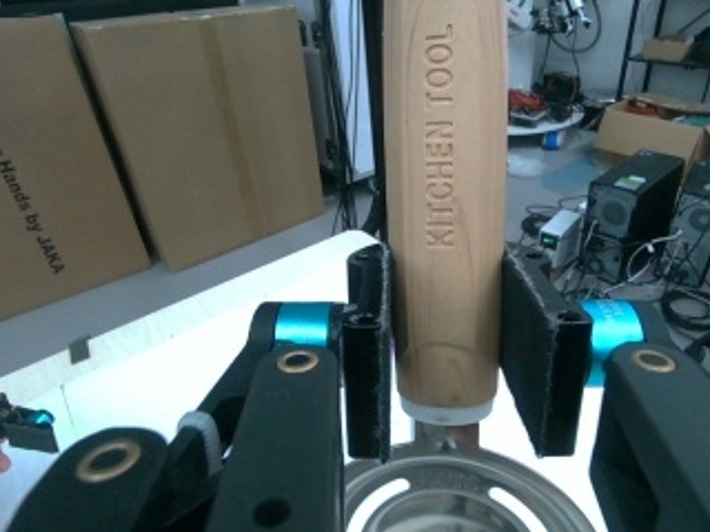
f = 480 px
How much distance separates the camera from the handle at 447,200? (Unit: m)
Answer:
0.09 m
Not the pixel distance, the real one: how far is the handle at 447,200 from the surface at 61,23? (Unit: m)
Answer:
1.89 m
The surface at 29,331 is how far from the camera? (Unit: m)
Answer:
1.77 m
Camera distance of the surface at 61,23? (Unit: m)
Answer:
1.56 m
What depth would a depth sensor at the camera report for the surface at 132,78? (Unit: m)
Answer:
1.64 m
How far would I have to move to get from the surface at 132,78 to the surface at 531,34 in a straight line? (Unit: m)
Answer:
2.18 m
For this image, is the surface at 149,415 less than 0.3 m away from the camera?
Answer:
no
